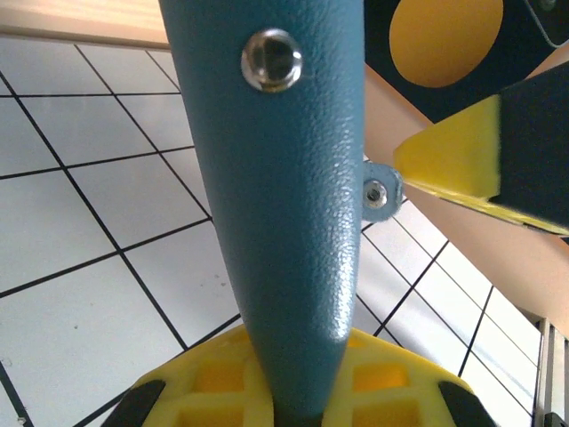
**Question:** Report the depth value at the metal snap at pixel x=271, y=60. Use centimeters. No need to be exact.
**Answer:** around 4 centimeters

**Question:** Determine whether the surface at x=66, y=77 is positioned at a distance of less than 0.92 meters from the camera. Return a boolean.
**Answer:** true

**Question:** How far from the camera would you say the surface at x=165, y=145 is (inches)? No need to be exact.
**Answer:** around 16 inches

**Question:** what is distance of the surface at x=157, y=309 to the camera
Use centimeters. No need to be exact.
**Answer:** around 28 centimeters

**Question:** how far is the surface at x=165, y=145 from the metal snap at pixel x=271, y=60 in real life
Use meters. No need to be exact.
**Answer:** around 0.40 meters

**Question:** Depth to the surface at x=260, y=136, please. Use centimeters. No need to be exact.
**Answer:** around 4 centimeters

